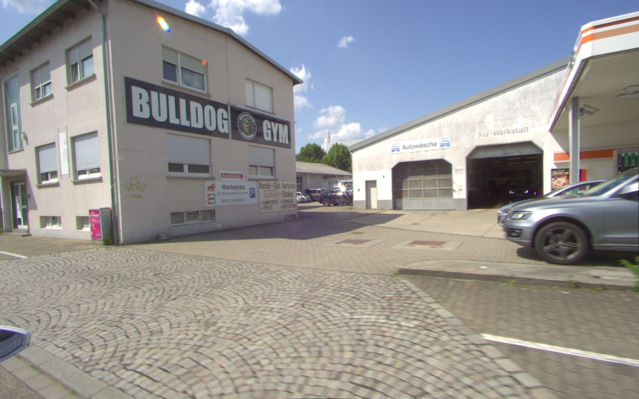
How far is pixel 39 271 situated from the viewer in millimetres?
7005

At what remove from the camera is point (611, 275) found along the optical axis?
4477 mm

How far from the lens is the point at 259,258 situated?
24.6 feet

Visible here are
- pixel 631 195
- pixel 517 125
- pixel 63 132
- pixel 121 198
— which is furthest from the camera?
pixel 517 125

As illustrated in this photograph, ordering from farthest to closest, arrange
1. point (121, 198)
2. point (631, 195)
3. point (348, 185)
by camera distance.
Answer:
1. point (348, 185)
2. point (121, 198)
3. point (631, 195)

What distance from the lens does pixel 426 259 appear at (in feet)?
21.7

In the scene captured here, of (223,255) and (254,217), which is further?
(254,217)

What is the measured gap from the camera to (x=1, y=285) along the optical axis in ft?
19.6

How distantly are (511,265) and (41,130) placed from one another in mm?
16772

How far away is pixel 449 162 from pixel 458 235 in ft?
40.1

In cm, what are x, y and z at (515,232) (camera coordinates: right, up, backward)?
(360, -48, -603)

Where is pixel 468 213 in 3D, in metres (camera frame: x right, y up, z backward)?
(8.32, -0.44, -18.31)

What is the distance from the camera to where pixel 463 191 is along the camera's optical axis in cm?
2036

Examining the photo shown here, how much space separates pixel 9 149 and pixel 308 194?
38.2m

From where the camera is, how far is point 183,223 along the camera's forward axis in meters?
12.2

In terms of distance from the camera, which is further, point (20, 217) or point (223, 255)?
point (20, 217)

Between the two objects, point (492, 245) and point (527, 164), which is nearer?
point (492, 245)

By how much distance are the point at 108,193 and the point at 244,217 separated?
17.8 ft

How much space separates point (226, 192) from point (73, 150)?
5536 mm

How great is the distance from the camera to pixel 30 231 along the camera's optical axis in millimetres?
14303

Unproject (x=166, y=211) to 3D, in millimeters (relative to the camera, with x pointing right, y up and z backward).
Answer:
(-5415, -197, -11517)

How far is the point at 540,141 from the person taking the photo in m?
18.2

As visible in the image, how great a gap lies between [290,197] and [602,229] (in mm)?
13779
